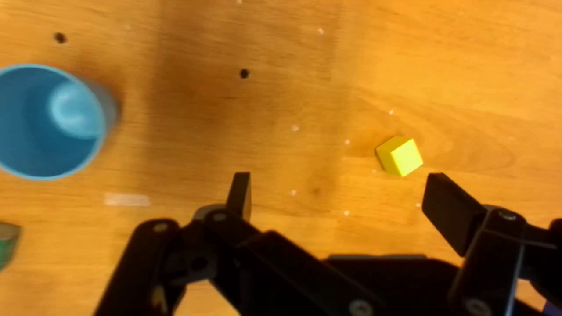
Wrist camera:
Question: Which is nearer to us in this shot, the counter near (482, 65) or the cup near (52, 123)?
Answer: The nearer one is the cup.

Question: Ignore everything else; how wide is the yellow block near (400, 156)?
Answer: That'd be about 42mm.

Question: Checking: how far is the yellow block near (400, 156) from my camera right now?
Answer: Estimated at 336mm.

